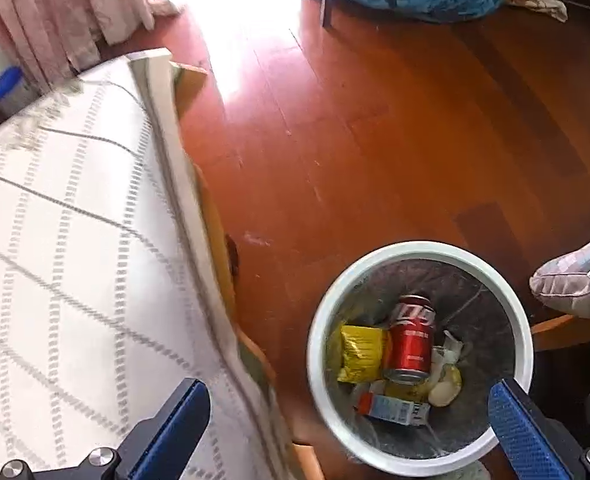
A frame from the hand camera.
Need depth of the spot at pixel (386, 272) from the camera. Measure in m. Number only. 0.389
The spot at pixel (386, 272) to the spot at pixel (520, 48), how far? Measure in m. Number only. 1.033
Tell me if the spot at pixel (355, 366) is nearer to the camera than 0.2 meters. no
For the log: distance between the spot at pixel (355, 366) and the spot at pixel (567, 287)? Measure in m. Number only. 0.298
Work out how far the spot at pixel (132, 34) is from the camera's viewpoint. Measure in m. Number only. 0.990
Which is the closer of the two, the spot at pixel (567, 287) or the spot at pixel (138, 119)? spot at pixel (138, 119)
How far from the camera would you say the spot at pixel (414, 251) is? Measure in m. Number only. 0.365
